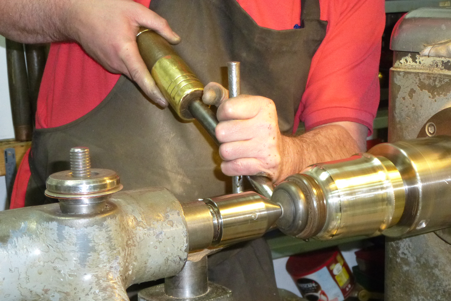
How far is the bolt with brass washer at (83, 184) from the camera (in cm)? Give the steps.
Endpoints: (88, 147), (46, 196)
Actual span: about 5.2 cm
Span in pixels = sqrt((88 - 46)^2 + (196 - 147)^2) = 65 px
Focal length: about 930 px
Depth = focal length * actual span / span in pixels = 930 * 5.2 / 65 = 74.4 cm
